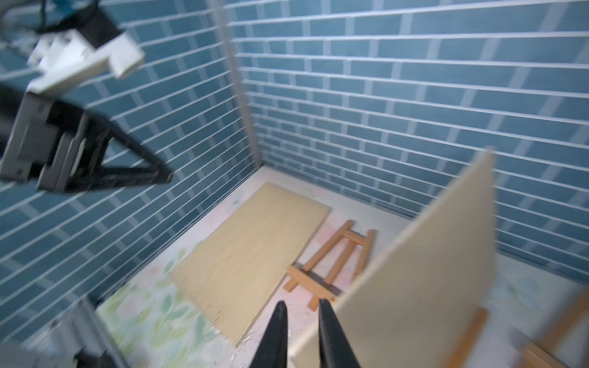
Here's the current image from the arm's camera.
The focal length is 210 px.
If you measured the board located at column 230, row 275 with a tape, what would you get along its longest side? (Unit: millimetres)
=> 464 millimeters
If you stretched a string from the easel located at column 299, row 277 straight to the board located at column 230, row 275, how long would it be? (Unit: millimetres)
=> 205 millimeters
